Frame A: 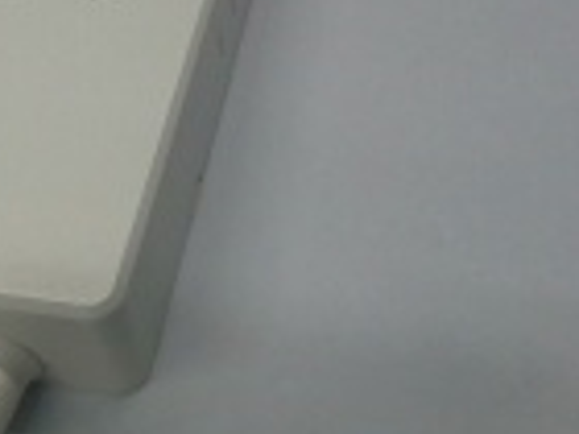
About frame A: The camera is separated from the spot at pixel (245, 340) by 152 mm.
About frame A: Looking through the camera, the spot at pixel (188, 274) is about 160 mm away.
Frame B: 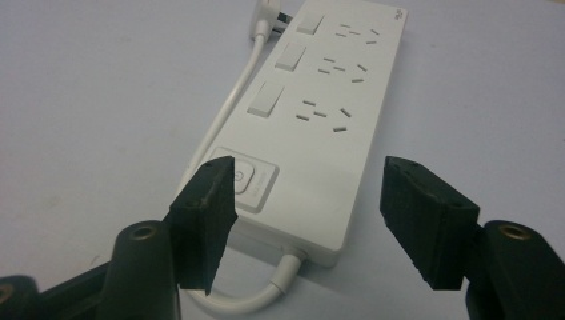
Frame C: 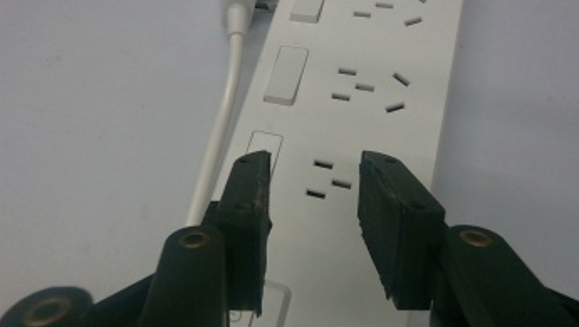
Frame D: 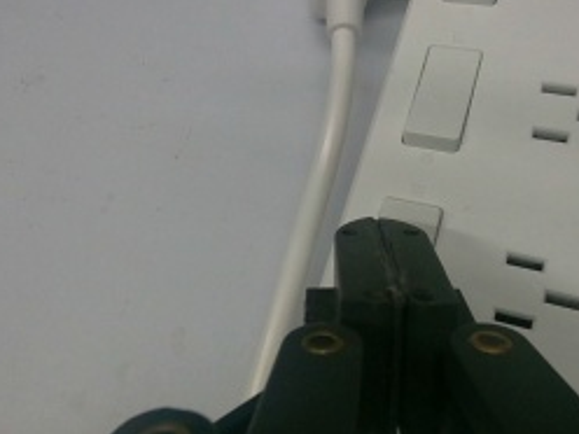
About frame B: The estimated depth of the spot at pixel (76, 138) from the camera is 197 mm.
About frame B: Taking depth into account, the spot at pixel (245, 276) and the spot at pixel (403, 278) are 81 mm apart.
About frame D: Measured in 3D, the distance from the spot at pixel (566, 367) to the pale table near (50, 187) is 166 mm.
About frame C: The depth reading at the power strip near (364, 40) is 163 mm.
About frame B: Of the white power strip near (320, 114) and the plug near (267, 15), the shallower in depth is the white power strip.
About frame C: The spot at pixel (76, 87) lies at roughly 211 mm from the camera.
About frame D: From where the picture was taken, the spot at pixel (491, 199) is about 111 mm away.
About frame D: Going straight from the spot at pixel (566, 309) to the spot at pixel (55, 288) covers 146 mm.
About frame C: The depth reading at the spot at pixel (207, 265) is 67 mm.
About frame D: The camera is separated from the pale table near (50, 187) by 181 mm.
